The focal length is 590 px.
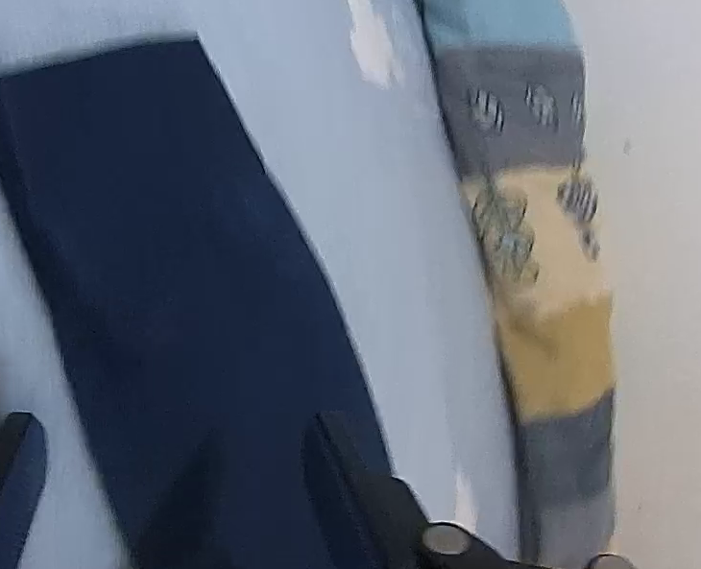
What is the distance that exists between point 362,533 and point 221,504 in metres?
0.09

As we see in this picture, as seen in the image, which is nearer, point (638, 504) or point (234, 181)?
point (234, 181)

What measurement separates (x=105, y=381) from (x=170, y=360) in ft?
0.07

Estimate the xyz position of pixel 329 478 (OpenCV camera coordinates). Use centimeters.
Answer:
(-0.2, 3.4, 10.2)

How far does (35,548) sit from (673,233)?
3.869ft

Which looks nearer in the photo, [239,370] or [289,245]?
[239,370]

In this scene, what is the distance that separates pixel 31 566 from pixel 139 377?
0.06 m

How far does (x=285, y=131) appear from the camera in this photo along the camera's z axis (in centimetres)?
25.7

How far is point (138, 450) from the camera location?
0.448 ft

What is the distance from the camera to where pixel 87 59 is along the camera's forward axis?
0.464 feet

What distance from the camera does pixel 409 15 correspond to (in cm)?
61.2

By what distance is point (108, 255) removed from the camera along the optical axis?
0.14 metres

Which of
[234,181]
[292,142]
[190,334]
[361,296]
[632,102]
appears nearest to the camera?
[190,334]

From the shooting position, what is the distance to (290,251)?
8.42 inches

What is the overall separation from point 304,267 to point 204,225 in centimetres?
5.7

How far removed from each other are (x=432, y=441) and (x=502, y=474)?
28.1 cm

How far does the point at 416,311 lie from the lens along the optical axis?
1.279ft

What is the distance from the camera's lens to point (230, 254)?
181 mm

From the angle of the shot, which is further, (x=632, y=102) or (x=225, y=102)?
(x=632, y=102)

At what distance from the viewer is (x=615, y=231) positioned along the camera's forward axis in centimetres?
107.4

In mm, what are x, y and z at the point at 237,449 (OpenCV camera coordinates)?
(-32, 49, 167)

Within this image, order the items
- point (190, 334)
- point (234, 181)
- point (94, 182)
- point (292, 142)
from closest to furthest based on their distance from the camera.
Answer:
point (94, 182) → point (190, 334) → point (234, 181) → point (292, 142)

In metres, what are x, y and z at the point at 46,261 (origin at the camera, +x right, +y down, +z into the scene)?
(-0.068, -0.005, 0.120)
